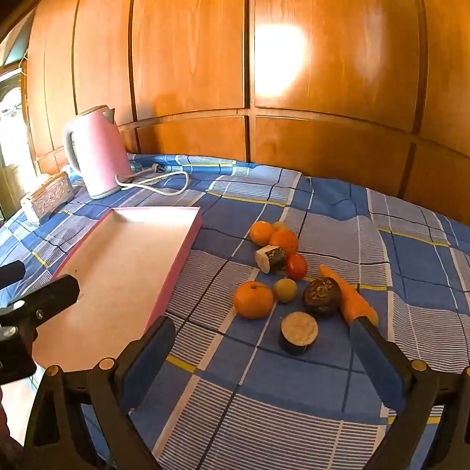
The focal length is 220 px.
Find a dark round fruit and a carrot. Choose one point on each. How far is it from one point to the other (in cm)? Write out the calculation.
Dark round fruit: pixel (321, 295), depth ≈ 22.2 cm
Carrot: pixel (346, 297), depth ≈ 22.4 cm
Gap in the image plane ≈ 3.0 cm
Depth gap = 22.4 - 22.2 = 0.2 cm
Total distance = √(gap in the image plane² + depth gap²) = √(3.0² + 0.2²) = 3.0 cm
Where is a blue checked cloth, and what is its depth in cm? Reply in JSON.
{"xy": [430, 271], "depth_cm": 27.7}
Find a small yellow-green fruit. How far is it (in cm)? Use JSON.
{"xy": [286, 289], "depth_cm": 23.8}
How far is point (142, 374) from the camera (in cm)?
6.9
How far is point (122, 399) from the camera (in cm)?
5.2
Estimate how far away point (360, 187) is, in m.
0.44
